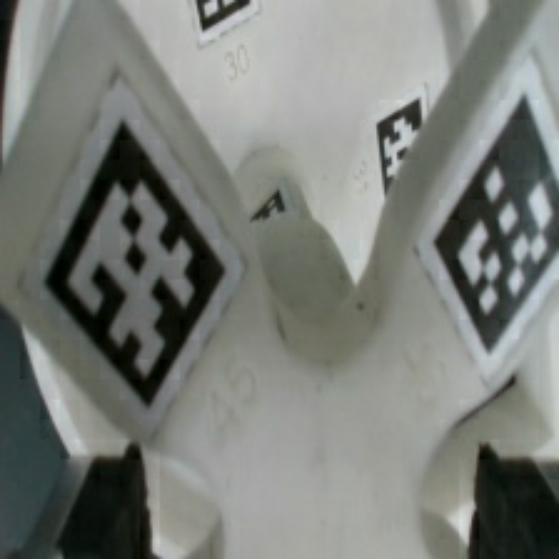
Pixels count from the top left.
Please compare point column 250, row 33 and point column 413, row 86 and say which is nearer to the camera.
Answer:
Going with point column 250, row 33.
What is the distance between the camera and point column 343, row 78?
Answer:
The depth is 15.8 cm.
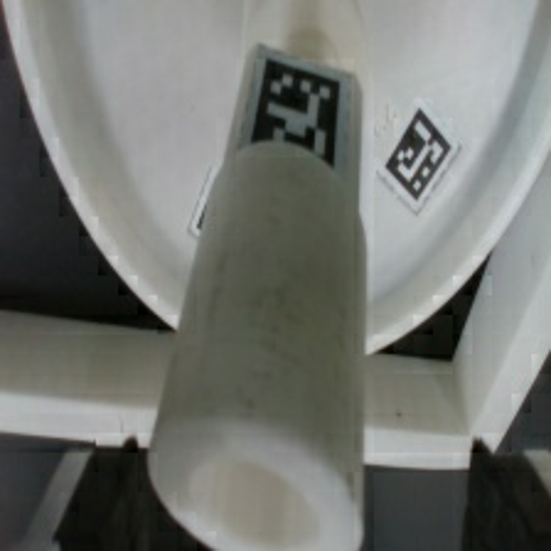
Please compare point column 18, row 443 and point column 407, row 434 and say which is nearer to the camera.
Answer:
Going with point column 407, row 434.
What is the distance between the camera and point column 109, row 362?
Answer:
The depth is 20.3 cm.
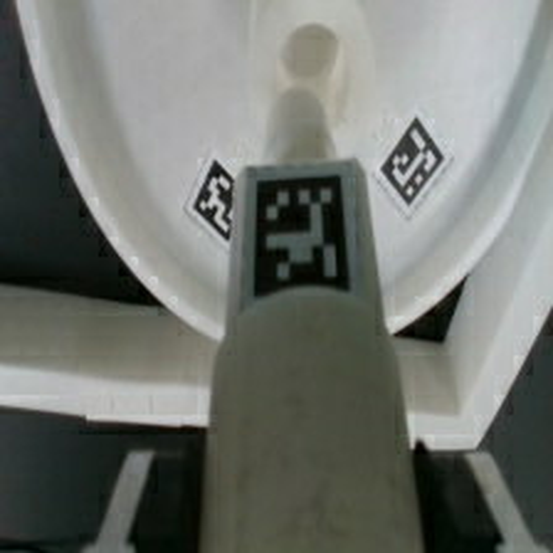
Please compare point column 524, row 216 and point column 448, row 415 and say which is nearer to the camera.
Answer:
Going with point column 524, row 216.
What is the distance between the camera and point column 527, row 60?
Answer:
The depth is 15.7 cm.
